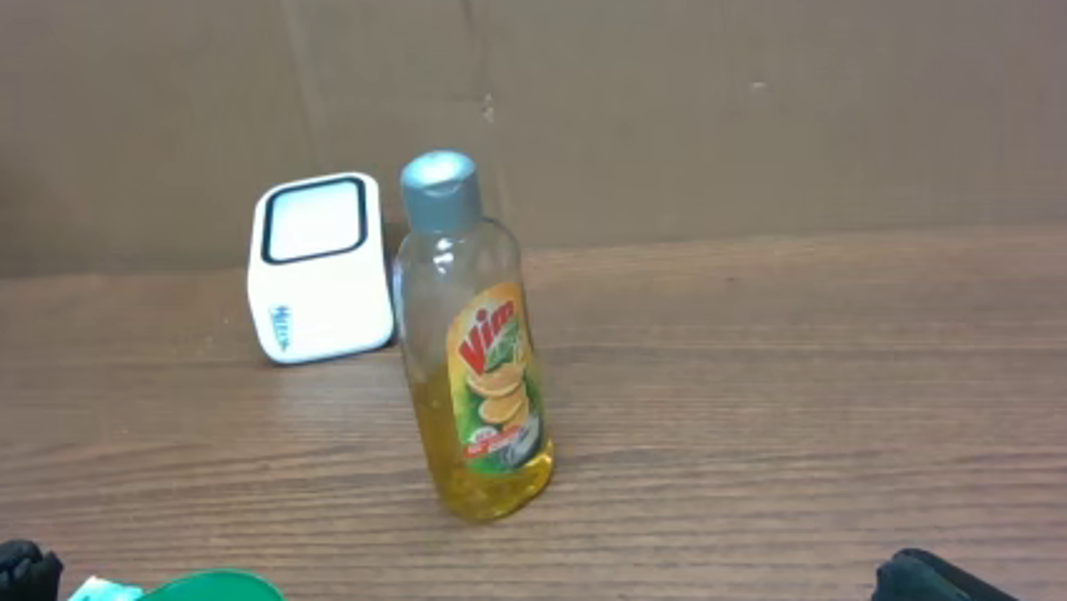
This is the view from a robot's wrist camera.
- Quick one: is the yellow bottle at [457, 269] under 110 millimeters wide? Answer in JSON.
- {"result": true}
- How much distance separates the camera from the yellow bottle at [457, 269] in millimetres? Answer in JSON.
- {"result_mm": 330}
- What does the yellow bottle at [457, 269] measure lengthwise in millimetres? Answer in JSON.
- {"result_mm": 166}
